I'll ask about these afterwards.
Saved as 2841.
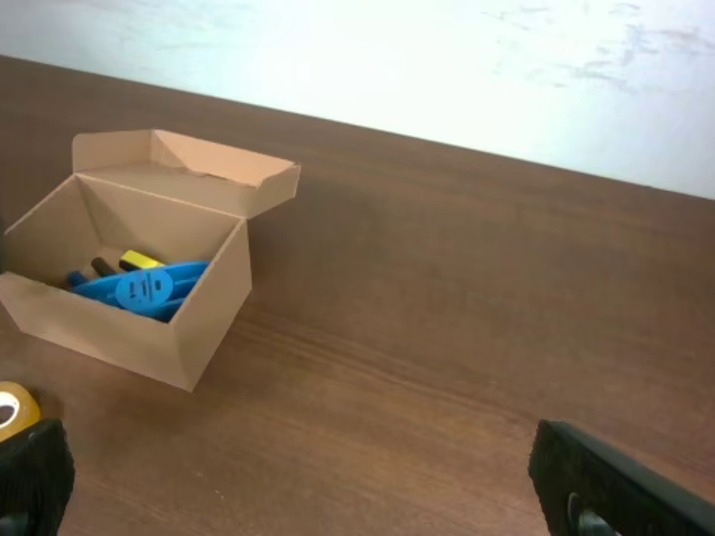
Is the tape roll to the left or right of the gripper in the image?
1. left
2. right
1
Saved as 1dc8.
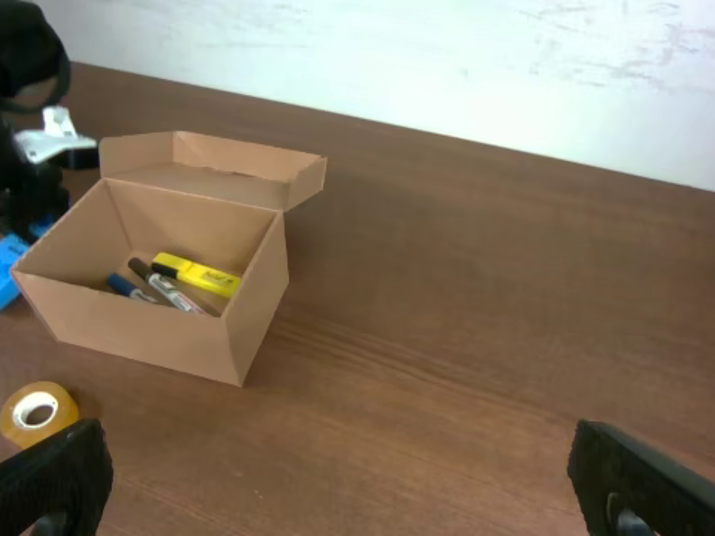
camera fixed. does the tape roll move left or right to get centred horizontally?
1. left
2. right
2
